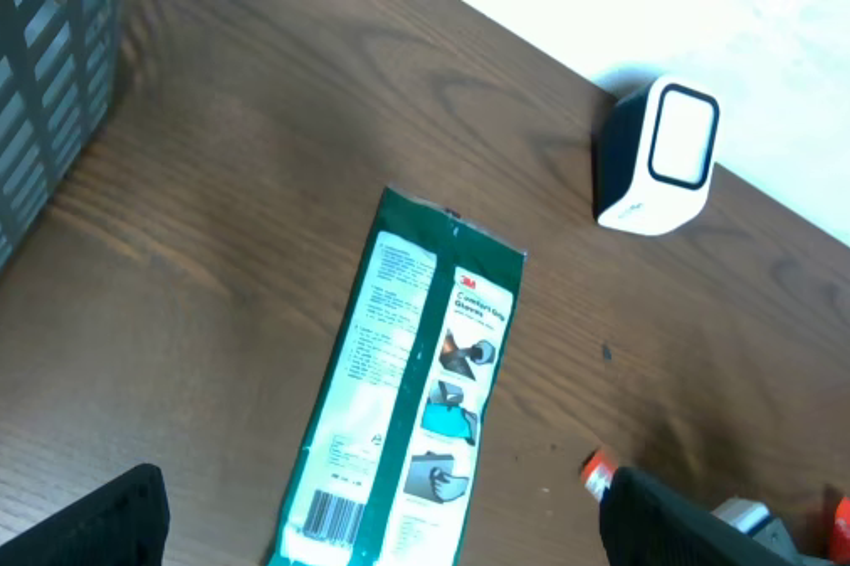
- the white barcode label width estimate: 0.04 m
